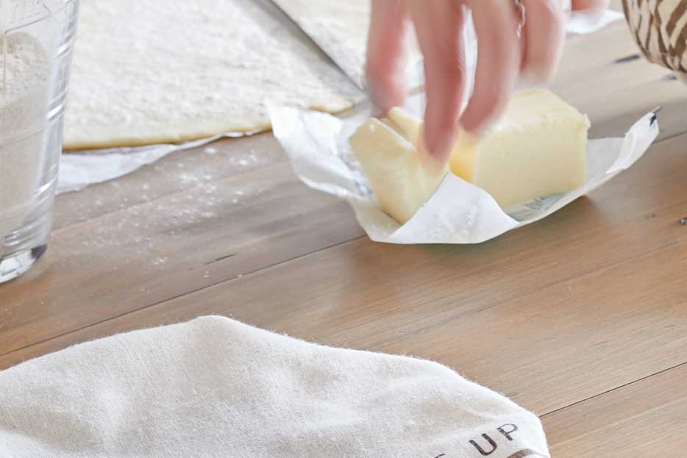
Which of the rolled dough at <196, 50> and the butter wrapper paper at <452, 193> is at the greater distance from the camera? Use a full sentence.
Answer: Checking the rolled dough at <196, 50> against the butter wrapper paper at <452, 193>, the farther from the camera turns out to be the rolled dough.
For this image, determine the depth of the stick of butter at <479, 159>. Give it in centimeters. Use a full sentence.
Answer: Measured from the camera, the stick of butter at <479, 159> is 109.8 cm away.
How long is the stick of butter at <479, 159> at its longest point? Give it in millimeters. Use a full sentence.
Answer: Measured end to end, the stick of butter at <479, 159> is approximately 107 mm.
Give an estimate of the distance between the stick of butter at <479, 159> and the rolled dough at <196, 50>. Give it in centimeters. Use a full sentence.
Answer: The rolled dough at <196, 50> lies at a distance from the stick of butter at <479, 159> of about 33.1 cm.
